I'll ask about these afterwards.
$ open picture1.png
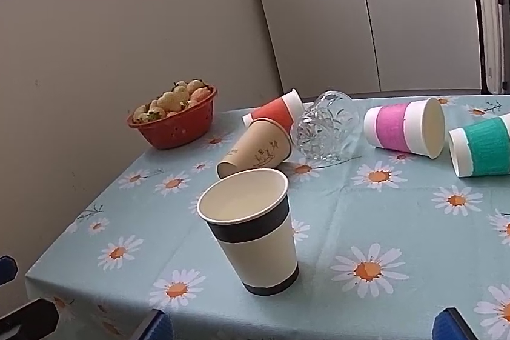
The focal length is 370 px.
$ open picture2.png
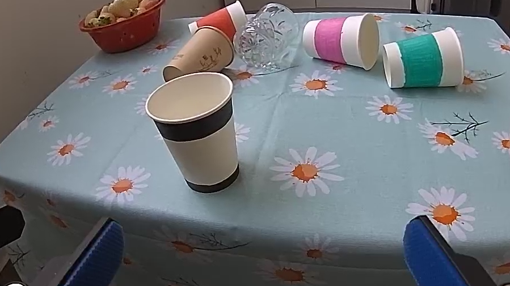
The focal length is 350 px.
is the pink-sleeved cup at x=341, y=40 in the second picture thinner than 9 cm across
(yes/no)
Yes.
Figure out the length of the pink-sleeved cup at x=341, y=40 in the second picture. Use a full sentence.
At its longest, the pink-sleeved cup at x=341, y=40 in the second picture measures roughly 10.4 cm.
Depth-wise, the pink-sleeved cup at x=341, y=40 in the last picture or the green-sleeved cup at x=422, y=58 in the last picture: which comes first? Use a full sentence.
Of the pink-sleeved cup at x=341, y=40 in the last picture and the green-sleeved cup at x=422, y=58 in the last picture, the lower depth value goes to the green-sleeved cup.
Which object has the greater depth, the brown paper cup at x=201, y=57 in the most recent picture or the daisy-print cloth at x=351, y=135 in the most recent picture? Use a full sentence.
When the brown paper cup at x=201, y=57 in the most recent picture and the daisy-print cloth at x=351, y=135 in the most recent picture are compared by camera distance, the farther is the brown paper cup.
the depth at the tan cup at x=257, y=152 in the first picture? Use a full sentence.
The depth of the tan cup at x=257, y=152 in the first picture is 45.6 cm.
